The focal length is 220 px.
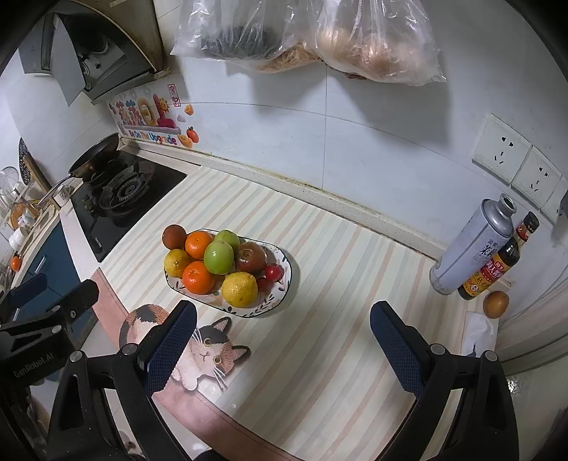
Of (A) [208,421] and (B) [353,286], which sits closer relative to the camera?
(A) [208,421]

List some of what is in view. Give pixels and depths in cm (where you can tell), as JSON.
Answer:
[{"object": "sauce bottle", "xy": [497, 262]}, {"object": "metal can", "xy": [472, 244]}, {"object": "lone brown-orange fruit", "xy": [496, 304]}, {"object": "cat-shaped mat", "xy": [199, 349], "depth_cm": 34.6}, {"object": "oval patterned plate", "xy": [288, 275], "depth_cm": 39.5}]

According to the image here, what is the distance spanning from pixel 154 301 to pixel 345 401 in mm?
422

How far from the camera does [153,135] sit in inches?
28.48

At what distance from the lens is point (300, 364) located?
32.5 centimetres

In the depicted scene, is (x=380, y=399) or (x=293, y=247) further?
(x=293, y=247)

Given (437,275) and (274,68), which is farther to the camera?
(437,275)

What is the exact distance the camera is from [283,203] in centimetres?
53.9

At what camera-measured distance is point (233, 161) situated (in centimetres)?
59.1

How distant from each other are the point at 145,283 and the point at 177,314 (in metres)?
0.434

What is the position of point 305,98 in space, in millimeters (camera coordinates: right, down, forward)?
(40, -256, 333)

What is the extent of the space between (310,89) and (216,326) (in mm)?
458

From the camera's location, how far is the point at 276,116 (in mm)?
397

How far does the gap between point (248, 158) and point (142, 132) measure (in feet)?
2.116

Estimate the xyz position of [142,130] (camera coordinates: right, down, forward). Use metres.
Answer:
(-0.623, -0.493, 0.738)

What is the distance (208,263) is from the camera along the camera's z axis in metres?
0.367

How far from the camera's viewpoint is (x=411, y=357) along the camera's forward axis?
6.8 centimetres

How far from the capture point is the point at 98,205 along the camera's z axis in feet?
2.052
